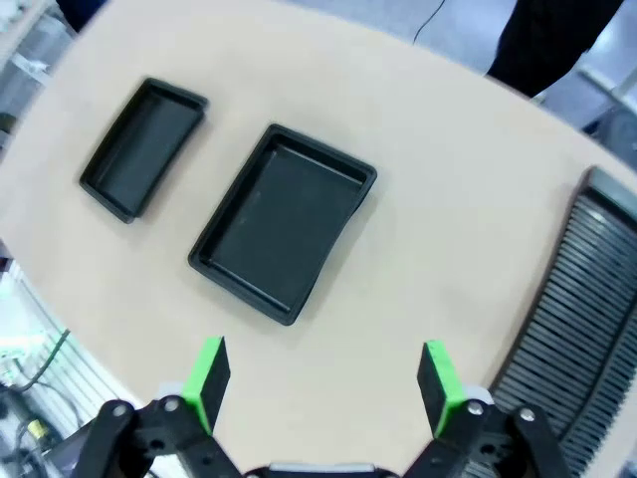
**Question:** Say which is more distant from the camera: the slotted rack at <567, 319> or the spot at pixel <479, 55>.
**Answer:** spot at pixel <479, 55>

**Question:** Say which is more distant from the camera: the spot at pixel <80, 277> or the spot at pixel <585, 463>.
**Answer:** spot at pixel <80, 277>

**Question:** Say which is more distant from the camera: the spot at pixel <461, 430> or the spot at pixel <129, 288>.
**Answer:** spot at pixel <129, 288>

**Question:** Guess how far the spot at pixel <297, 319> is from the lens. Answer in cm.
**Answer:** 37.9

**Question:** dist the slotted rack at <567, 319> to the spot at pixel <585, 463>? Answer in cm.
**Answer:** 18.5

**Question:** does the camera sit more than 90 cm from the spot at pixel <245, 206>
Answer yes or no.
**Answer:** No.

